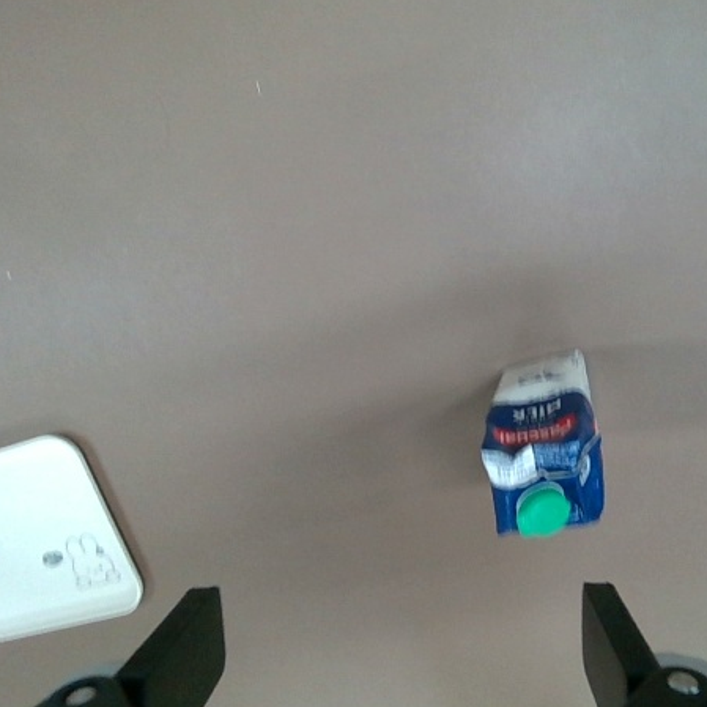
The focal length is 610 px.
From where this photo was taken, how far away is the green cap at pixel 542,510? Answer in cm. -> The depth is 37.9 centimetres.
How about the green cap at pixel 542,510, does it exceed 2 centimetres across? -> Yes
